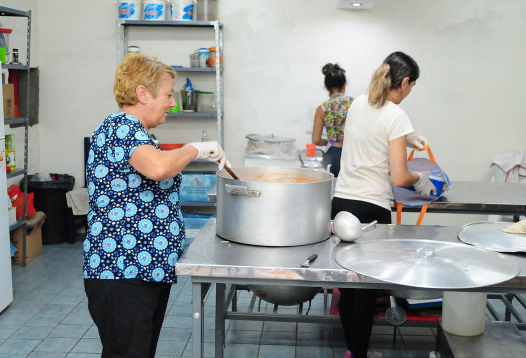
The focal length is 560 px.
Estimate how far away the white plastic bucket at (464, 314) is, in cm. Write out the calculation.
Edge pixels: (442, 313), (485, 313)
True size ≈ 18.2 cm
Apparent size = 485 - 442 = 43 px
Distance = focal length * true size / apparent size = 560 * 18.2 / 43 = 237.0 cm
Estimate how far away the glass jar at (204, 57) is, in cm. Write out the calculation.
Edge pixels: (203, 47), (203, 68)
True size ≈ 17.5 cm
Apparent size = 68 - 47 = 21 px
Distance = focal length * true size / apparent size = 560 * 17.5 / 21 = 466.7 cm
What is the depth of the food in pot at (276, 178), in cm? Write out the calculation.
Edge pixels: (239, 179), (322, 179)
True size ≈ 32.2 cm
Apparent size = 322 - 239 = 83 px
Distance = focal length * true size / apparent size = 560 * 32.2 / 83 = 217.3 cm
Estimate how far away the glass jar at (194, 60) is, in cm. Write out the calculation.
Edge pixels: (194, 50), (195, 67)
True size ≈ 15.2 cm
Apparent size = sqrt((195 - 194)^2 + (67 - 50)^2) = 17 px
Distance = focal length * true size / apparent size = 560 * 15.2 / 17 = 500.7 cm
